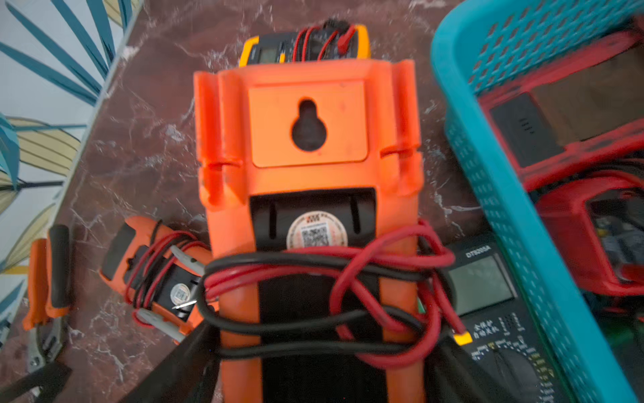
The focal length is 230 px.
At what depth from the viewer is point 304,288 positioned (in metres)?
0.074

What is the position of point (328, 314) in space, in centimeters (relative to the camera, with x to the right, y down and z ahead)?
(0.4, 3.5, 7.4)

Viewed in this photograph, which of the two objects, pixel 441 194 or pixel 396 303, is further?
pixel 441 194

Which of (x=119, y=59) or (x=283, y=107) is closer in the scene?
(x=283, y=107)

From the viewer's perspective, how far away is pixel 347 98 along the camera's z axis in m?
0.074

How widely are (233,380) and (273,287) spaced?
0.103ft

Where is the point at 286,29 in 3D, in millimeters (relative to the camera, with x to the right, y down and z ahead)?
(-38, -199, 287)

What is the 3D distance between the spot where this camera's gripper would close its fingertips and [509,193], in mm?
123

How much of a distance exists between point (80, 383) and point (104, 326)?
0.072 metres

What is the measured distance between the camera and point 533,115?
0.606 feet

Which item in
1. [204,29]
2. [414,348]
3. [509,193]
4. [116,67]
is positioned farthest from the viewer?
[116,67]

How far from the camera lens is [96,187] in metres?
0.319

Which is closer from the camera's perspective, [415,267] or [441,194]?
[415,267]

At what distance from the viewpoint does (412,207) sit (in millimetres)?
73

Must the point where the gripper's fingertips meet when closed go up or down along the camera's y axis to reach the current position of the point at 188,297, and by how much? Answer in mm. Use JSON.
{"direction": "down", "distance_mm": 43}

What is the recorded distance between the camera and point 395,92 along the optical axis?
0.075m

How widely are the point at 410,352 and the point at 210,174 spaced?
0.259 feet

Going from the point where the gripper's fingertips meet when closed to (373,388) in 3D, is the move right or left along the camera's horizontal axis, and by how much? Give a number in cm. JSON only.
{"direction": "right", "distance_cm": 1.8}

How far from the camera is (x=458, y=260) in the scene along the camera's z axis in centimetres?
19.7

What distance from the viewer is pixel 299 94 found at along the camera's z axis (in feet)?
0.241

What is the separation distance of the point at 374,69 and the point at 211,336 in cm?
10.0

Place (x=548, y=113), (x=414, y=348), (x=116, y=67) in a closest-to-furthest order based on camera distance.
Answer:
1. (x=414, y=348)
2. (x=548, y=113)
3. (x=116, y=67)

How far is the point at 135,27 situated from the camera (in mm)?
338

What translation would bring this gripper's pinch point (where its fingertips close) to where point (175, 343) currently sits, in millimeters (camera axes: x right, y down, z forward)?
(-168, 110, 174)

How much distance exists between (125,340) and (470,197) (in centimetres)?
42.8

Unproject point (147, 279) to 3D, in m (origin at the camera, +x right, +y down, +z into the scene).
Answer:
(-0.173, 0.077, 0.232)

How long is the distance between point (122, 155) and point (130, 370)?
25.9cm
